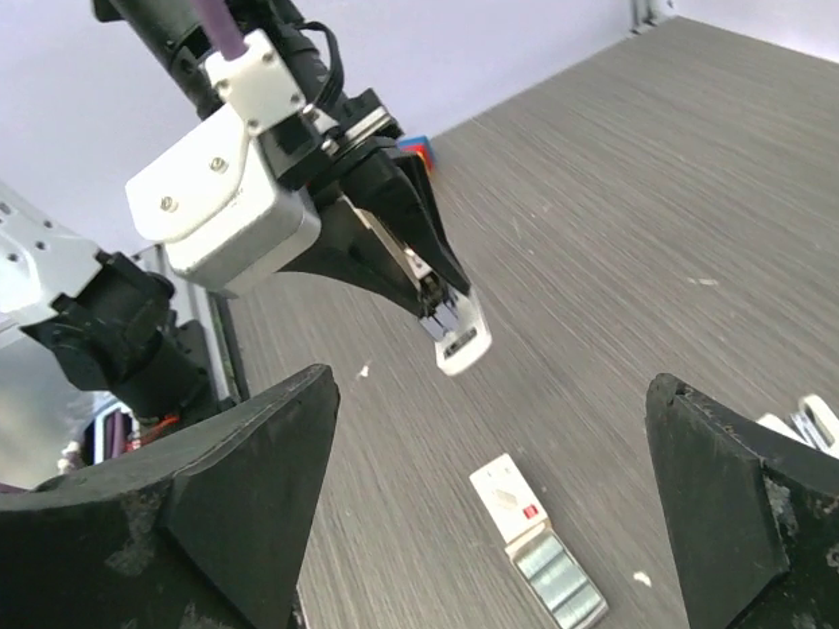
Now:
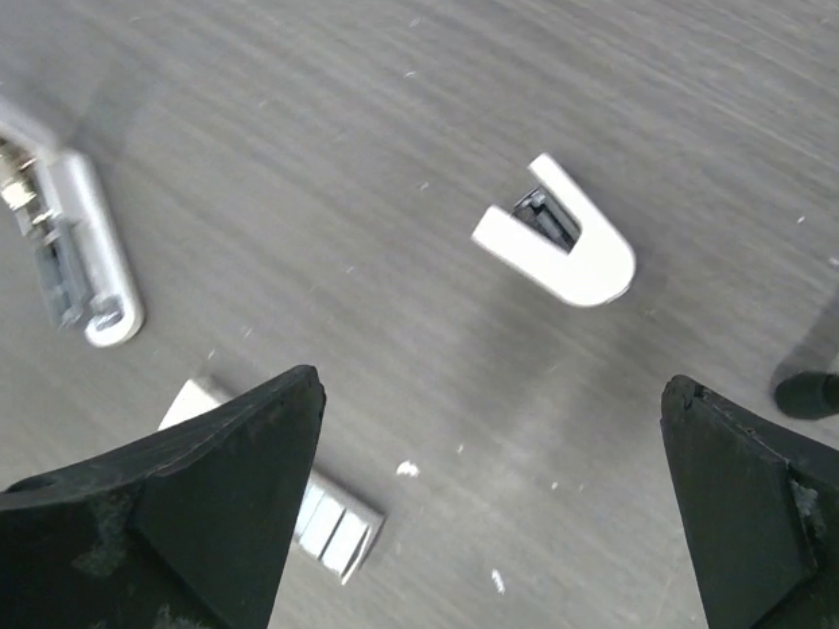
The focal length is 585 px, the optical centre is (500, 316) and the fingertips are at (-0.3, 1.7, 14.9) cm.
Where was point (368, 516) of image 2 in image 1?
[600, 601]
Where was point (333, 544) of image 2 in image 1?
[566, 606]
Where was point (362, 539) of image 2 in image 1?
[591, 612]
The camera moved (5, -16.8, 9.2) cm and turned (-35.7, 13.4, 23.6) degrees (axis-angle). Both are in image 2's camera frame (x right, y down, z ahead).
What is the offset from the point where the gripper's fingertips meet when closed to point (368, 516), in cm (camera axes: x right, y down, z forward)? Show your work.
Match in image 1: (600, 601)
Lens distortion: small
Corrected for the turn = (600, 601) rotated by (35.7, -13.4, -23.6) degrees = (483, 192)
Parallax in y = 192 − 516 = -324 px
Pixels from centre = 192 − 316 = -124 px
Depth = (focal length × move down − pixels from centre × move ahead) ÷ parallax = (585 × (-16.8) − (-124) × 9.2) ÷ (-324) = (-9828 − (-1140.8)) ÷ (-324) = -8687.2 ÷ (-324) = 26.8 cm
Right of the camera = (x − centre x) × depth ÷ focal length = (368 − 500) × 26.8 ÷ 585 = -6.0 cm
Down from the camera = (y − centre y) × depth ÷ focal length = (516 − 316) × 26.8 ÷ 585 = 9.2 cm
Offset = (right, down, depth) − fingertips = (-6.0, 9.2, 26.8) − (-0.3, 1.7, 14.9) = (-5.7, 7.5, 11.9) cm
Between the fingers? no
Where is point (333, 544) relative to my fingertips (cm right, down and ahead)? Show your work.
Match in image 1: (566, 606)
Lens distortion: small
Corrected for the turn = (566, 606) rotated by (35.7, -13.4, -23.6) degrees = (456, 209)
Parallax in y = 209 − 544 = -335 px
Pixels from centre = 209 − 316 = -107 px
Depth = (focal length × move down − pixels from centre × move ahead) ÷ parallax = (585 × (-16.8) − (-107) × 9.2) ÷ (-335) = (-9828 − (-984.4)) ÷ (-335) = -8843.6 ÷ (-335) = 26.4 cm
Right of the camera = (x − centre x) × depth ÷ focal length = (333 − 500) × 26.4 ÷ 585 = -7.5 cm
Down from the camera = (y − centre y) × depth ÷ focal length = (544 − 316) × 26.4 ÷ 585 = 10.3 cm
Offset = (right, down, depth) − fingertips = (-7.5, 10.3, 26.4) − (-0.3, 1.7, 14.9) = (-7.2, 8.6, 11.5) cm
Between the fingers? no
